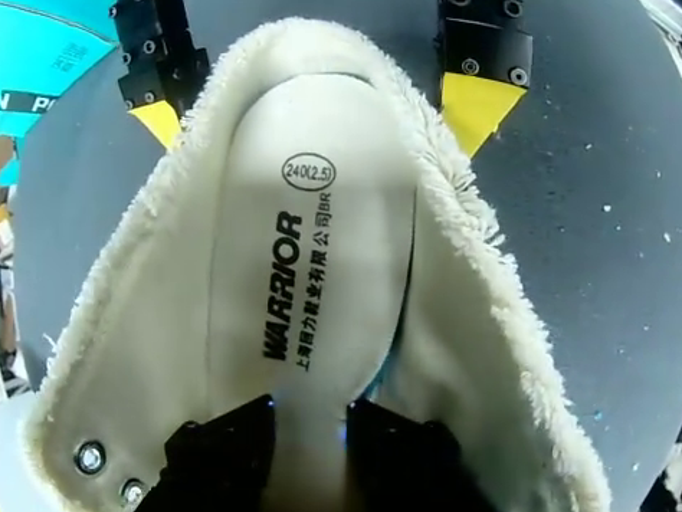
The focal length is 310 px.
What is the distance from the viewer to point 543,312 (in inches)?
3.83

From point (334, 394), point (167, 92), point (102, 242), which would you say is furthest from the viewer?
point (102, 242)

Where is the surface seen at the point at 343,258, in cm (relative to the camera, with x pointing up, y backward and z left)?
(-0.1, -9.1, -0.1)

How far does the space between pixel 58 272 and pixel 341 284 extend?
0.849 feet

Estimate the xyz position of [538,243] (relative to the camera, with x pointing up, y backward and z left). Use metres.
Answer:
(0.007, -0.098, -0.075)

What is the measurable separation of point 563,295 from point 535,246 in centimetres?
2.3

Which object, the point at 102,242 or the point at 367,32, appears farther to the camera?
the point at 102,242

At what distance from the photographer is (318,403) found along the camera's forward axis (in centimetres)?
8.9

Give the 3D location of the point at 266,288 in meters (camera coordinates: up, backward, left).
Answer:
(-0.010, -0.091, 0.023)

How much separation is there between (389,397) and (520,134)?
110mm

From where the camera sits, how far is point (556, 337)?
0.095 m

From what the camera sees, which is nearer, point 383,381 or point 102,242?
point 383,381

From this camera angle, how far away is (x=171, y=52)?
0.209 feet

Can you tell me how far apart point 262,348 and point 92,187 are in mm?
184

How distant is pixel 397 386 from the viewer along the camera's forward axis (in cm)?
8.9

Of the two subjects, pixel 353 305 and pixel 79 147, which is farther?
pixel 79 147

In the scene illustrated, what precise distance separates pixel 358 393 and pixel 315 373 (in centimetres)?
1.5

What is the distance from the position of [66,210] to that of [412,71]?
262mm

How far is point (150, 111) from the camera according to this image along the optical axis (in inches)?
2.88

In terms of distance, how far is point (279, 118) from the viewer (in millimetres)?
85

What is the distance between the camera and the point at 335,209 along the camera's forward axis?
9.0 centimetres

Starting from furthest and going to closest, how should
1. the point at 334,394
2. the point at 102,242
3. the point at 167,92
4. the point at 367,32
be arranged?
the point at 102,242
the point at 367,32
the point at 334,394
the point at 167,92

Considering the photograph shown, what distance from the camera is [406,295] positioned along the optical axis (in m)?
0.091
